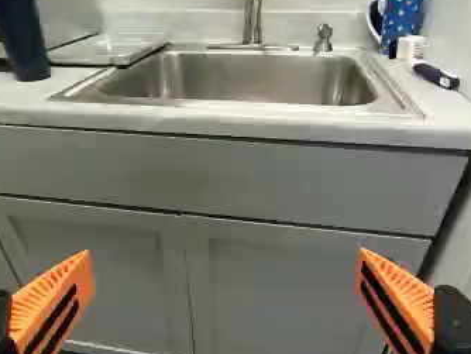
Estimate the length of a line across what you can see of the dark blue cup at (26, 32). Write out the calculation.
Actual size: about 7.8 cm
Edge pixels: (1, 39), (42, 29)
Size in the image = sqrt((42 - 1)^2 + (39 - 29)^2) = 42 px
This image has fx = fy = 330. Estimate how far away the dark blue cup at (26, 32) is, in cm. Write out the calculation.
Depth = focal length * actual size / size in the image = 330 * 7.8 / 42 = 61.3 cm
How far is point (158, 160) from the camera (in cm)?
57.8
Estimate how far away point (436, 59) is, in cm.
69.2
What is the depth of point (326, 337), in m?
0.759
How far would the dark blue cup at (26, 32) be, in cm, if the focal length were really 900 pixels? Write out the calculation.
Depth = focal length * actual size / size in the image = 900 * 7.8 / 42 = 167.1 cm
